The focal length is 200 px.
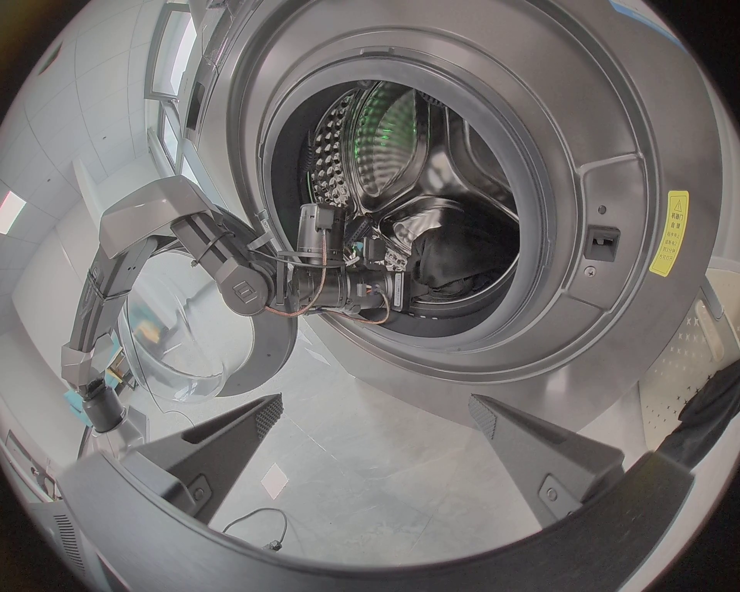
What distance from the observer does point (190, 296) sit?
25.2 centimetres

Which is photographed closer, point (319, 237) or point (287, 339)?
point (319, 237)

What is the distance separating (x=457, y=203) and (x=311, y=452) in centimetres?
73.3

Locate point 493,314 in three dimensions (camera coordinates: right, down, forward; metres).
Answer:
(0.111, 0.018, 0.164)

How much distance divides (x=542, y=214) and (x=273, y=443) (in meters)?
0.802

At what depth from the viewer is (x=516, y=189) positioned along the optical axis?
9.2 centimetres

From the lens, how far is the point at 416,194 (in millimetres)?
414

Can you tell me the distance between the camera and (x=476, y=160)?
291 millimetres

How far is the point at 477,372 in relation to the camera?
231mm

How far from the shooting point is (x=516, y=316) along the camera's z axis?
14.8cm

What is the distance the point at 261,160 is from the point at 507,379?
0.388m

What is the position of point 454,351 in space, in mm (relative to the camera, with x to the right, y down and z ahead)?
(104, 70, 232)

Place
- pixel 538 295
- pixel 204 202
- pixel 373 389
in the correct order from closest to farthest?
pixel 538 295, pixel 204 202, pixel 373 389

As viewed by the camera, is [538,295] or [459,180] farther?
[459,180]

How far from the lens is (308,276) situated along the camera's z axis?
0.210m

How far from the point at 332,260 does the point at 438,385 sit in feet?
0.863

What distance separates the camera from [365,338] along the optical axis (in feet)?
1.166

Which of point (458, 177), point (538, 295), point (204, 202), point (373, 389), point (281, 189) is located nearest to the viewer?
point (538, 295)

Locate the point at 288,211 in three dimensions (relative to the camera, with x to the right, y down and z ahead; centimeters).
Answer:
(-11.7, -12.1, 26.6)

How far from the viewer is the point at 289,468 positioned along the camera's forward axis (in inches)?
17.43

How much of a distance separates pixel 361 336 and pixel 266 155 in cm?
31.0

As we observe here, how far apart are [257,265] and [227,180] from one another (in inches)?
7.97
